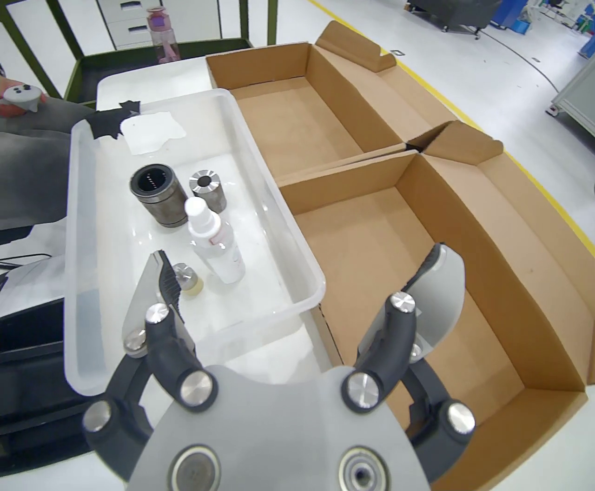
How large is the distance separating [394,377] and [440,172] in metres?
0.308

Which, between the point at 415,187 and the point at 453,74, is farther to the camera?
the point at 453,74

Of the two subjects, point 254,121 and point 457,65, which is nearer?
point 254,121

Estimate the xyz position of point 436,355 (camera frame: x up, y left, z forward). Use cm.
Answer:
(-14.0, -17.1, 24.7)

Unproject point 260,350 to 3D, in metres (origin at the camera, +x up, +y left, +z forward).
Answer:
(-0.128, 0.033, 0.245)

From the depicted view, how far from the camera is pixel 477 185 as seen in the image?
0.333 metres

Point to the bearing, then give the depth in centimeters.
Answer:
[155, 195], 24.7 centimeters

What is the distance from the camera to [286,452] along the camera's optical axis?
0.152 ft

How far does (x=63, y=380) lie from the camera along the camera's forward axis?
1.476 feet

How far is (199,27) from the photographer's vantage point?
1.470 meters

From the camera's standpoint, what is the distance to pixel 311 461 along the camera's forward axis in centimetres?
4.5

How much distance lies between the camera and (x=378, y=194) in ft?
1.145

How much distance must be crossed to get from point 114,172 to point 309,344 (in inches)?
13.89

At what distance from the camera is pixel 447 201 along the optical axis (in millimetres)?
283

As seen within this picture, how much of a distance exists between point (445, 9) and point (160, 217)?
4.026 metres

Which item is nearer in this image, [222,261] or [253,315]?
[222,261]

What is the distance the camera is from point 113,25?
1.266 metres

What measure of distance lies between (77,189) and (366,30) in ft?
10.013
